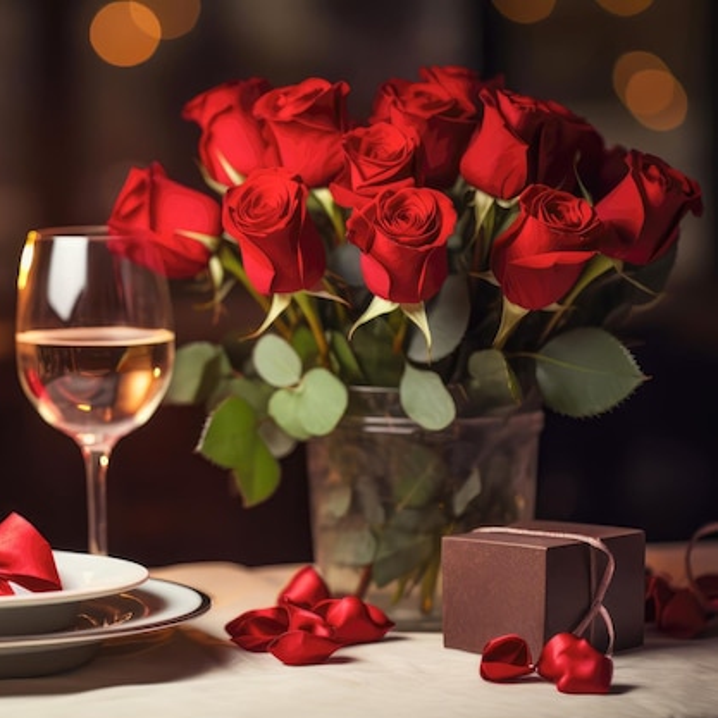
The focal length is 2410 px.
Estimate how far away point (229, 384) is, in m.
1.485
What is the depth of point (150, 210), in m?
1.451
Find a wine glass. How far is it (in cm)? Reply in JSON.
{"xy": [92, 343], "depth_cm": 139.4}
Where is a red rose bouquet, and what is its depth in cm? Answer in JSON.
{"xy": [403, 253], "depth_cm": 132.2}
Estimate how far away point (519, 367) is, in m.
1.419
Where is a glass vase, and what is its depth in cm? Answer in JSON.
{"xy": [412, 498], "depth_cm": 141.0}
